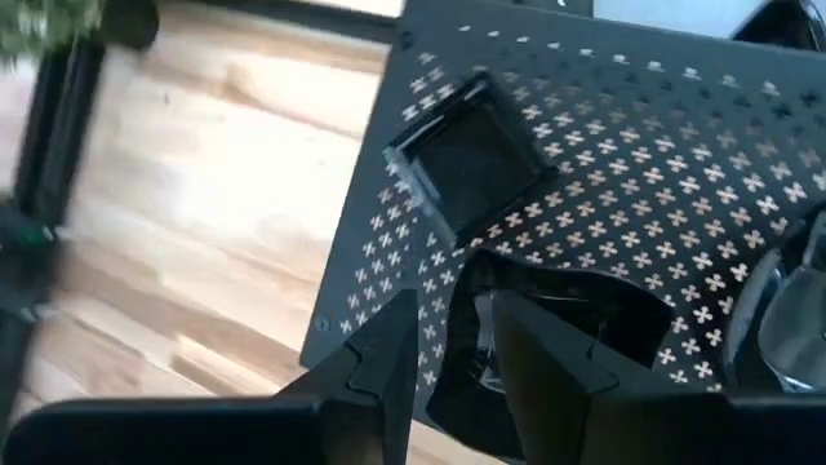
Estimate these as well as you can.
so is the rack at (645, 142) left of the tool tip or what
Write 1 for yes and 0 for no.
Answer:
0
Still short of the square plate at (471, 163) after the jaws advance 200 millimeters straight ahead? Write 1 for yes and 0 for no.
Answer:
0
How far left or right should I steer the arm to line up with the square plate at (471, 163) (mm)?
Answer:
14 millimeters right.
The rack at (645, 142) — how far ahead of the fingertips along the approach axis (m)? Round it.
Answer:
0.11 meters.
